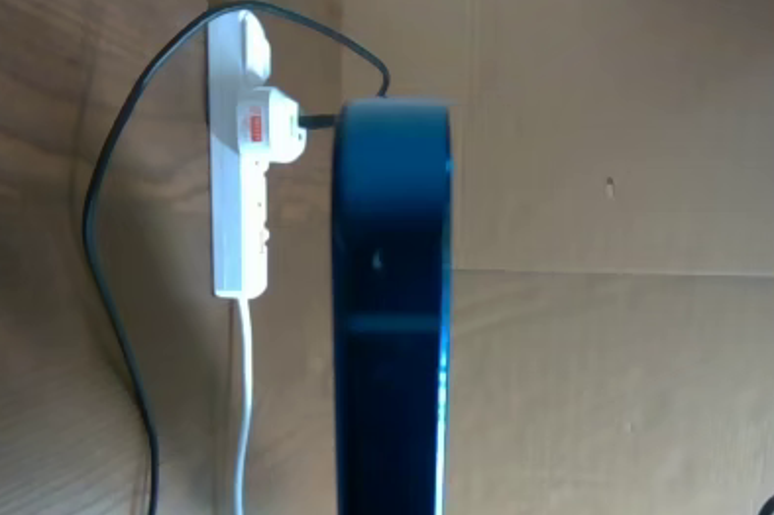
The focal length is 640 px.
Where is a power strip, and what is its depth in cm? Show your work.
Location: (252, 111)
Edges: (212, 155), (302, 152)
Span in the image = sqrt((302 - 212)**2 + (155 - 152)**2) = 90 px
Physical span ~ 6.5 cm
Depth = focal length * physical span / span in the image = 640 * 6.5 / 90 = 46.2 cm
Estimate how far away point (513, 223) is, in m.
0.873
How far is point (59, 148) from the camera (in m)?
0.298
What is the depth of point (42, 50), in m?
0.282
